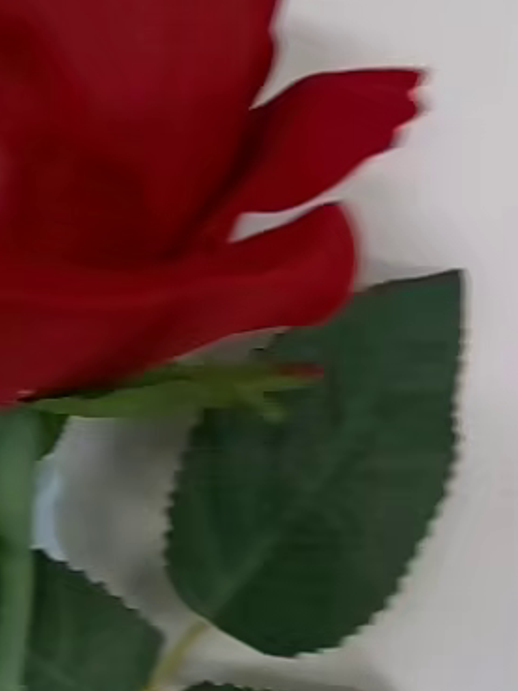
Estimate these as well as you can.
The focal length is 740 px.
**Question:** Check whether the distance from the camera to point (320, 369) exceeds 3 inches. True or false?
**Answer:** True.

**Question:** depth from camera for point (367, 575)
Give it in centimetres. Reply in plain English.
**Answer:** In camera coordinates, point (367, 575) has a depth of 11.4 centimetres.

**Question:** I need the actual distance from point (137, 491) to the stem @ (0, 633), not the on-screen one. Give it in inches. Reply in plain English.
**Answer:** Point (137, 491) and the stem @ (0, 633) sit about 1.6 inches from each other.

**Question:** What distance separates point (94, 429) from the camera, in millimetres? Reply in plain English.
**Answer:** The distance between the lens and point (94, 429) is 128 millimetres.

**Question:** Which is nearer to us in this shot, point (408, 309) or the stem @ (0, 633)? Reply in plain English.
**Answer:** Looking at point (408, 309) and the stem @ (0, 633), what sits nearer the lens is the stem @ (0, 633).

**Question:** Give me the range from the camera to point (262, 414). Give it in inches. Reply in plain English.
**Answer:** Seen from the camera, point (262, 414) lies at a depth of 4.4 inches.

